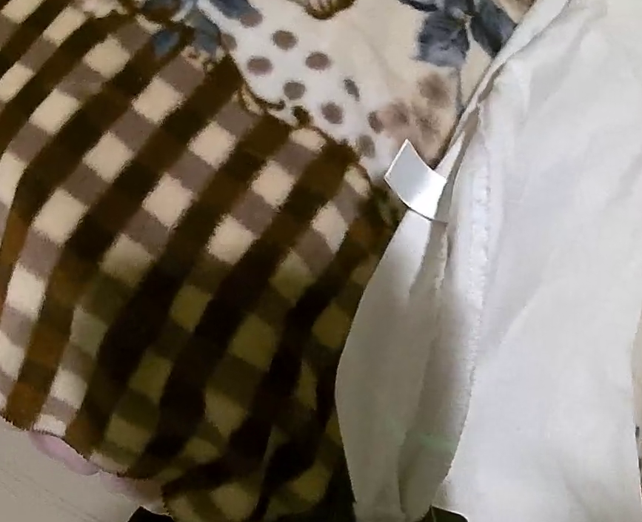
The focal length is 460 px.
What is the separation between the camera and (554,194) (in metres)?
0.26

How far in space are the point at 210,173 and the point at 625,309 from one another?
0.28 meters

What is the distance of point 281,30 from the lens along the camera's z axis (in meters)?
0.18

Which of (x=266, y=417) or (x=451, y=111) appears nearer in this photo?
(x=266, y=417)

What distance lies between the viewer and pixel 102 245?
0.15m

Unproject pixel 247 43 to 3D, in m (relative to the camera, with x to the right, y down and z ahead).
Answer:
(-0.033, -0.094, 0.178)

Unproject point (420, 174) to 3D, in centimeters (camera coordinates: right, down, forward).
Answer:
(4.3, -3.9, 19.4)

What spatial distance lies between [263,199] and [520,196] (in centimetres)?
14.9

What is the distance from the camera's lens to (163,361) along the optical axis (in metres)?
0.15

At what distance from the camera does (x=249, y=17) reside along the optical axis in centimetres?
17.9

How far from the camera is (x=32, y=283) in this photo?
138mm

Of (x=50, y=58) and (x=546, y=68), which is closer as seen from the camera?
(x=50, y=58)

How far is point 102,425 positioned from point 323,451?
0.09 metres

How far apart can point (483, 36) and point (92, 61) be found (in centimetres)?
20.8

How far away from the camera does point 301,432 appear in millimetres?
166

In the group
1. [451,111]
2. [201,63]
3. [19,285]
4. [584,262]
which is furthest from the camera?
[584,262]

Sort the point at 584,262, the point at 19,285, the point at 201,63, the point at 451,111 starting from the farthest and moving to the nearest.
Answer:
1. the point at 584,262
2. the point at 451,111
3. the point at 201,63
4. the point at 19,285

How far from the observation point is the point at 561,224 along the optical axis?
0.26 m

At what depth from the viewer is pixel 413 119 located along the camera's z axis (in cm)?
20.6

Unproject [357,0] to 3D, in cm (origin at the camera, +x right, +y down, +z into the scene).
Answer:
(1.3, -13.2, 20.1)

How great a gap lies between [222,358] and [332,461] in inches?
2.41

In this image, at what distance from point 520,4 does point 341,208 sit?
0.729ft

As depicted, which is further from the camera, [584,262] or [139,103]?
[584,262]
